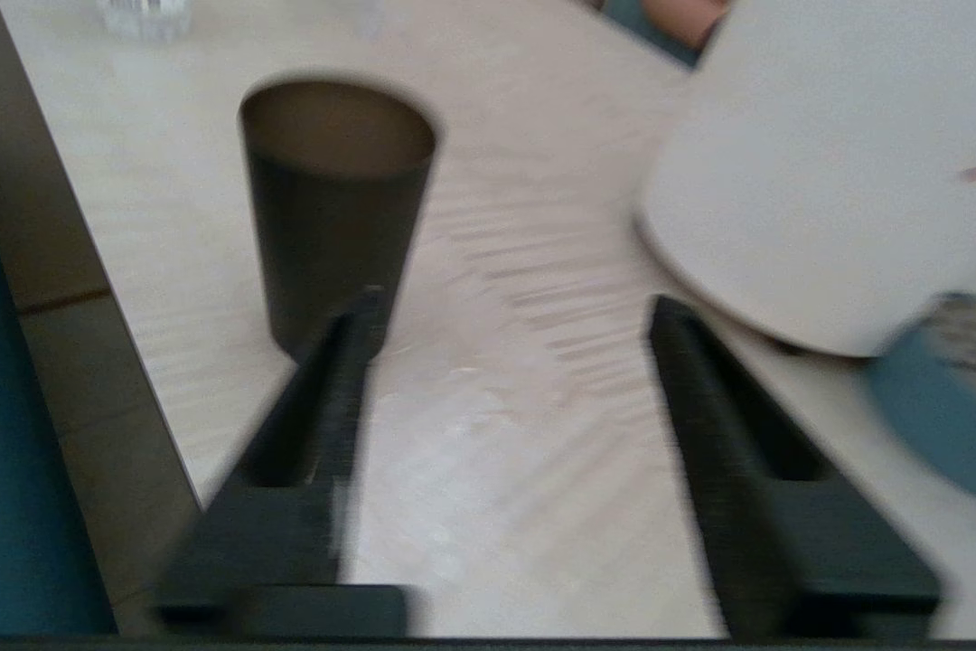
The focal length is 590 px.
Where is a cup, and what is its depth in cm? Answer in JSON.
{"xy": [337, 138], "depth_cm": 25.5}
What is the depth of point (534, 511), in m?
0.252
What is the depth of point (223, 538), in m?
0.072
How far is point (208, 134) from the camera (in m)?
0.402
